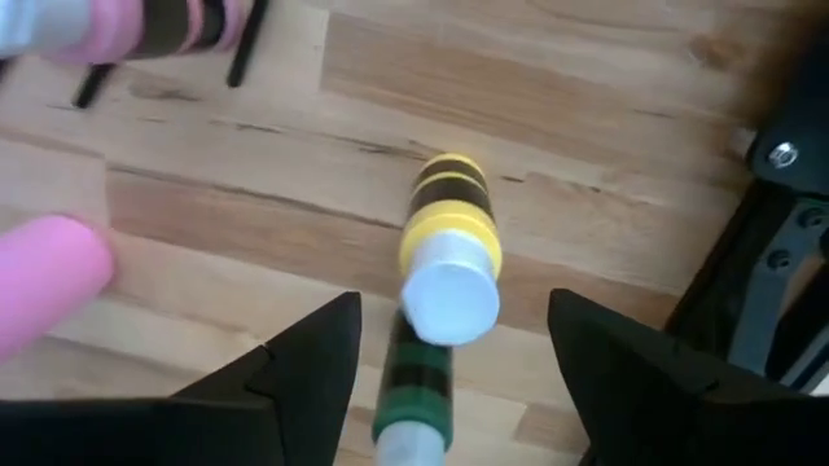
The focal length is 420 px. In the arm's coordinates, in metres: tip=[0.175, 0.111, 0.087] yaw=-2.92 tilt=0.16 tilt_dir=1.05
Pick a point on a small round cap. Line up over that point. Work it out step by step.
Small round cap: at (44, 25)
Where the gripper would land: (469, 179)
Error right in the picture ~ -0.100 m
Error up in the picture ~ 0.065 m
Picture right, in the arm's axes = (cos(yaw), sin(yaw)) = (cos(-2.92), sin(-2.92)) = (-0.976, -0.220)
Picture up, in the arm's axes = (-sin(yaw), cos(yaw)) = (0.220, -0.976)
Move = error right * picture right + error up * picture up = -0.100 * (-0.976, -0.220) + 0.065 * (0.220, -0.976) = (0.112, -0.041) m
Goal = tip + move = (0.175, 0.111) + (0.112, -0.041) = (0.287, 0.070) m
Distance to move = sqrt(0.112**2 + (-0.041)**2) = 0.119 m
Lined up before moving (within 0.02 m)? 0.119 >= 0.02, so no
